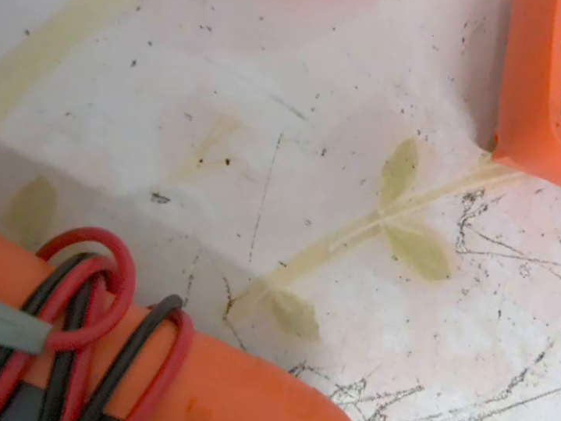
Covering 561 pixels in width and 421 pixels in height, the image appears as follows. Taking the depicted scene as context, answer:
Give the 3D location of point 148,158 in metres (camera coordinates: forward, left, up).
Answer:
(0.173, 0.039, 0.015)

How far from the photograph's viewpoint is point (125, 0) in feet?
0.573

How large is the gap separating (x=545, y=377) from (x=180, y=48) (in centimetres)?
17.5

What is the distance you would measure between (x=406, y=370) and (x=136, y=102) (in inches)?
4.82

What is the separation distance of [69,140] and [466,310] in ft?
0.468

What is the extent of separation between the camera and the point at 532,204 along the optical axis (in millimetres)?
196

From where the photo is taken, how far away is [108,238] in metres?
0.139

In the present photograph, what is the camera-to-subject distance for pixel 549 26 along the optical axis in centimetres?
15.1

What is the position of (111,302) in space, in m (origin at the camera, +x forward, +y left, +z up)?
(0.136, 0.039, -0.021)

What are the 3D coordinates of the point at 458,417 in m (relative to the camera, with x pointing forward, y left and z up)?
(0.185, -0.066, -0.071)

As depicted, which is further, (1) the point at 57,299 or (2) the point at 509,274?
(2) the point at 509,274

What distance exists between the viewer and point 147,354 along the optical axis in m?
0.126

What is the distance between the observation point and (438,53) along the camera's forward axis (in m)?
0.193

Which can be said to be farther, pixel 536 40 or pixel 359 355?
pixel 359 355

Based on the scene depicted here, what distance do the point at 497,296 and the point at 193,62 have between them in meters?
0.134

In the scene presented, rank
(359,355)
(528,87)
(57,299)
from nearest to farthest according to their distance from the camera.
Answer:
(57,299) → (528,87) → (359,355)

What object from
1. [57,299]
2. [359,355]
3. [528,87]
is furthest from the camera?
[359,355]

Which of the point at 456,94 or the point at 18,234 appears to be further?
the point at 456,94

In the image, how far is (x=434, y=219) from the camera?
0.188 metres

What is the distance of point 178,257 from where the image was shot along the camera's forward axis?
0.172 metres

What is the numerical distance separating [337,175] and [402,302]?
0.048 meters

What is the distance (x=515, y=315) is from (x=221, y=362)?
0.120m

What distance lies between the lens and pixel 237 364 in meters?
0.135
